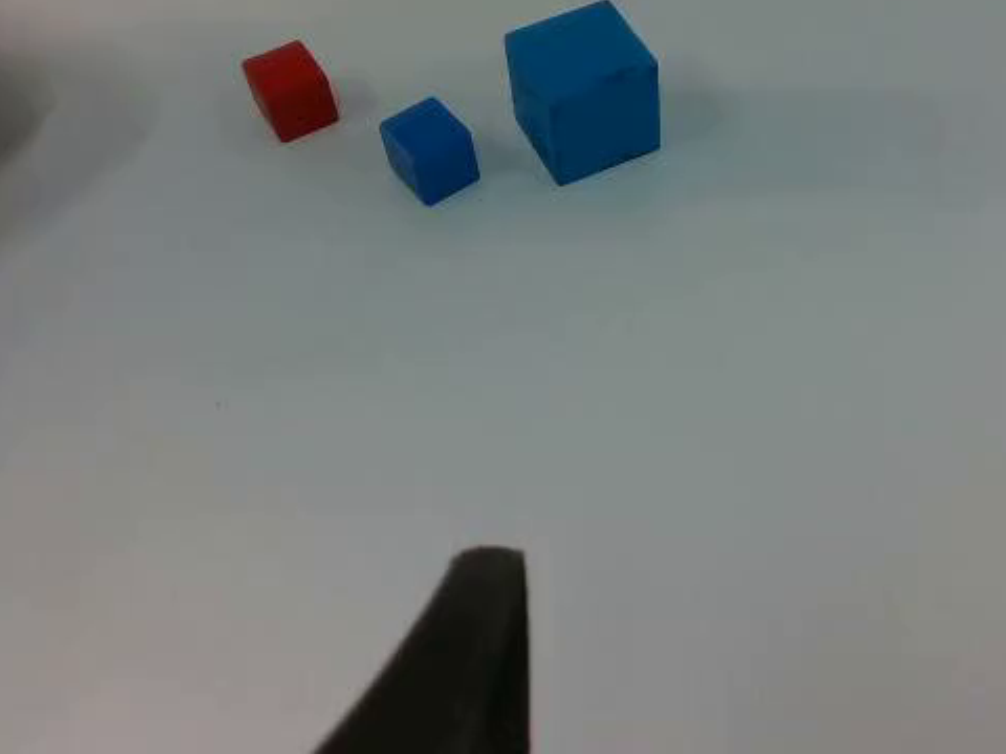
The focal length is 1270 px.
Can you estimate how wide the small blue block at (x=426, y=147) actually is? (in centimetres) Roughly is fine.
4 cm.

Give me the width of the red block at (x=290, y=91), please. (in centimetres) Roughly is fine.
3 cm.

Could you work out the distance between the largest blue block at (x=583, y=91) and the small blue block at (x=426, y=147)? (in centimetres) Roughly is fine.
7 cm.

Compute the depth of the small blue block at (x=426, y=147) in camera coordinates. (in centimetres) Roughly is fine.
53 cm.

